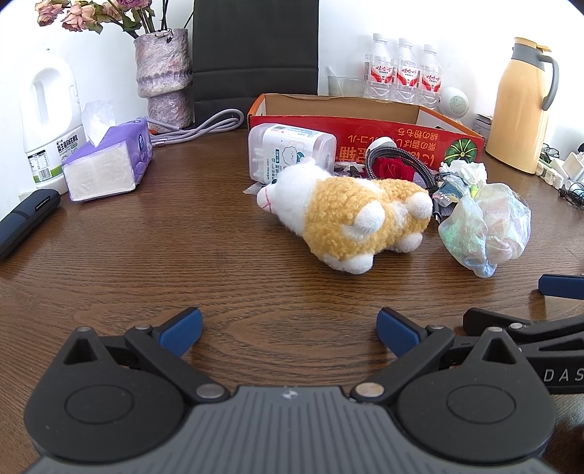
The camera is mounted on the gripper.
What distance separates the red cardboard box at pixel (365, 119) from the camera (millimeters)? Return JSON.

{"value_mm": 279}

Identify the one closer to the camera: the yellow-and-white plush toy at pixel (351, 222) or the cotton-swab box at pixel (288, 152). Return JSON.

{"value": "yellow-and-white plush toy"}

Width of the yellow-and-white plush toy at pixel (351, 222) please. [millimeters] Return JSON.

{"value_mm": 59}

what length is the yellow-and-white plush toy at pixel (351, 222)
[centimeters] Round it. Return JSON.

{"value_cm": 13}

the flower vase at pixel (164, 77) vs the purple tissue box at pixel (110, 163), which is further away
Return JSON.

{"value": "flower vase"}

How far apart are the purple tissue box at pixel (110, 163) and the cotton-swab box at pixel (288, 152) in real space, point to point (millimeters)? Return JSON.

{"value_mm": 211}

